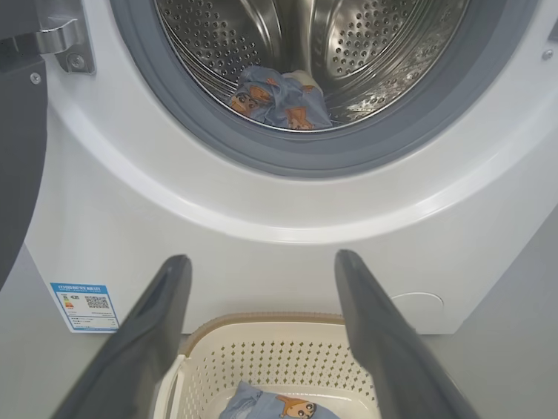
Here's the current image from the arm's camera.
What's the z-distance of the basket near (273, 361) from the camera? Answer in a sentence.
From the lens, the basket near (273, 361) is about 475 millimeters away.

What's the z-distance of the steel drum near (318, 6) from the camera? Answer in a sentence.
From the lens, the steel drum near (318, 6) is about 610 millimeters away.

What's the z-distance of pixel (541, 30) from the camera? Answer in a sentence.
From the lens, pixel (541, 30) is about 305 millimeters away.

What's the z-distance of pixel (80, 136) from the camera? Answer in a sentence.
From the lens, pixel (80, 136) is about 320 millimeters away.

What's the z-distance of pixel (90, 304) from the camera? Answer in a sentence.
From the lens, pixel (90, 304) is about 450 millimeters away.

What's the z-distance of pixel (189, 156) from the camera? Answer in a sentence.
From the lens, pixel (189, 156) is about 359 millimeters away.

